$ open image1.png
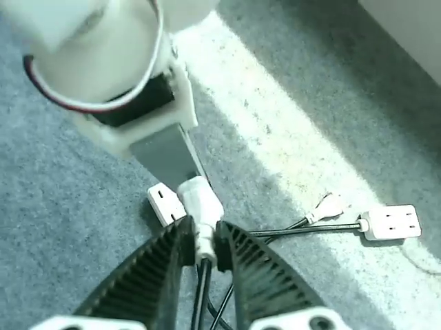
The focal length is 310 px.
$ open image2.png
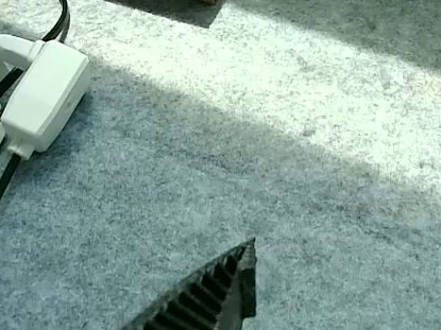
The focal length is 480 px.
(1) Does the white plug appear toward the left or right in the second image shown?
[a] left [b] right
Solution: a
